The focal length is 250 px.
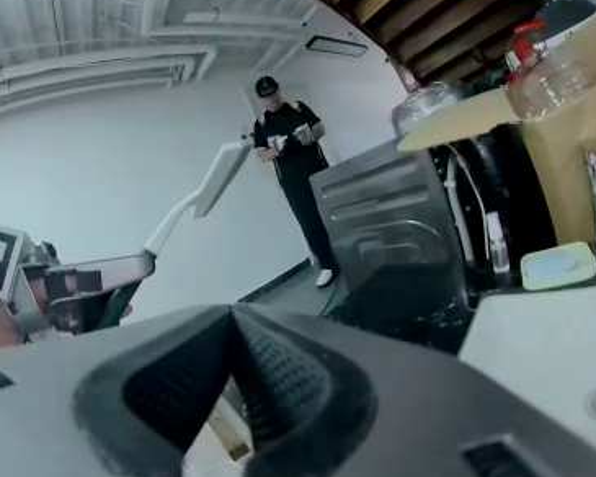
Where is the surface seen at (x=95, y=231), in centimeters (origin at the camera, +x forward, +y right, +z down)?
(148.3, -151.2, 1.8)

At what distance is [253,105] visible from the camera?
241.5 centimetres

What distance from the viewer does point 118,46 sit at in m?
1.28

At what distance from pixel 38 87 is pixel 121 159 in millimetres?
950

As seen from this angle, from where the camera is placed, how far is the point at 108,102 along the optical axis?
1466 mm

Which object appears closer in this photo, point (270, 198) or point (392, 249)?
point (392, 249)

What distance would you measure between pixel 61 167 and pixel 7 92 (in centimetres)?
72.3

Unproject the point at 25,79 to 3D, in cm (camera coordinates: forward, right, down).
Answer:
(78.7, -185.3, -102.8)

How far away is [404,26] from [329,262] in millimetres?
2017

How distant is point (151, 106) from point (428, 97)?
2.18 meters

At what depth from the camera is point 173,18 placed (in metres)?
1.32

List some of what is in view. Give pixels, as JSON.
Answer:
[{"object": "squeegee", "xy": [206, 182]}]

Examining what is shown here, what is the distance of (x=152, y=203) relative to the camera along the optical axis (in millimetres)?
1761

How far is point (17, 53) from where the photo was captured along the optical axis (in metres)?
0.70

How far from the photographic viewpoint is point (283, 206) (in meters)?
2.57

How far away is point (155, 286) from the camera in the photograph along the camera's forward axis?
5.843ft

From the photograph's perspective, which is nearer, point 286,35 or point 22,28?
point 22,28

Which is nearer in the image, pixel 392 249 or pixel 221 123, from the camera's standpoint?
pixel 392 249
